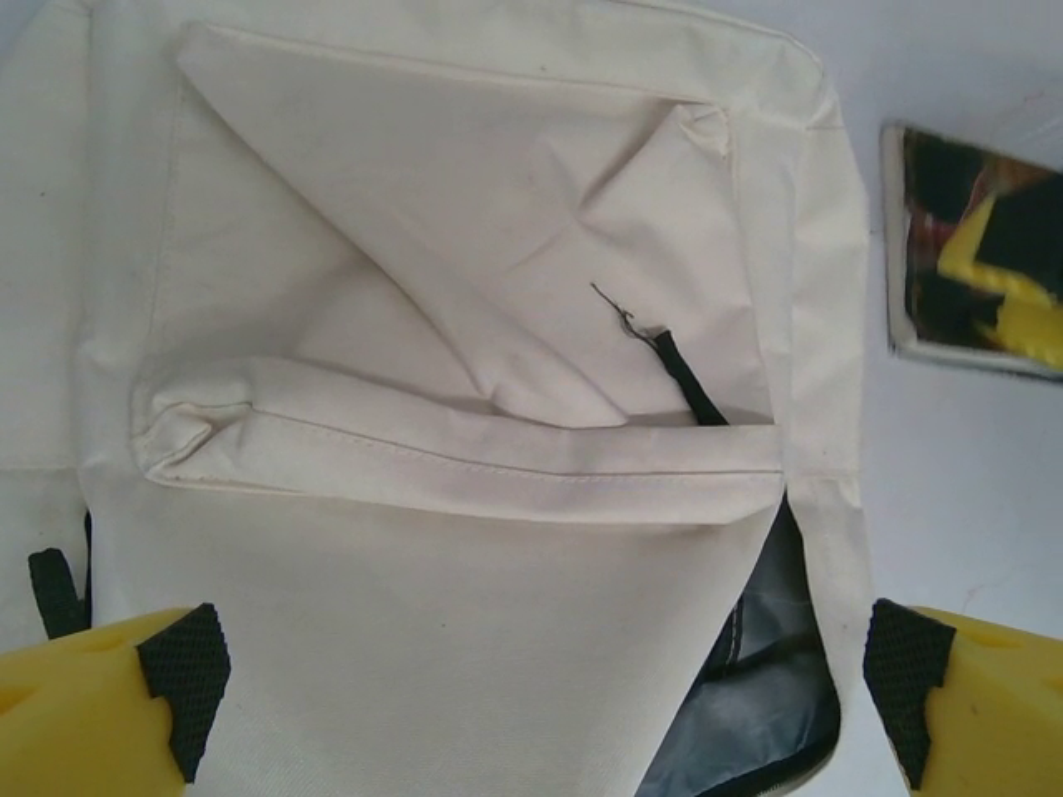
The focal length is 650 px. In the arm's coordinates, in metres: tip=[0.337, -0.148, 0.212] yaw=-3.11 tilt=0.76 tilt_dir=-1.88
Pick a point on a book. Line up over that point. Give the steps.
Book: at (980, 264)
Spot straight below the gripper: (418, 586)
Offset right in the image ≈ 0.258 m
Offset up in the image ≈ 0.143 m
Image right, in the arm's axes = (cos(yaw), sin(yaw)) = (cos(-3.11), sin(-3.11)) = (-1.000, -0.032)
Image up, in the arm's axes = (-sin(yaw), cos(yaw)) = (0.032, -1.000)
Move = offset right × image right + offset up × image up = 0.258 × (-1.000, -0.032) + 0.143 × (0.032, -1.000) = (-0.253, -0.151) m
Goal = tip + move = (0.337, -0.148) + (-0.253, -0.151) = (0.084, -0.299) m
Distance to move = √((-0.253)² + (-0.151)²) = 0.295 m
Lined up before the move (within 0.02 m)? 0.295 ≥ 0.02, so no
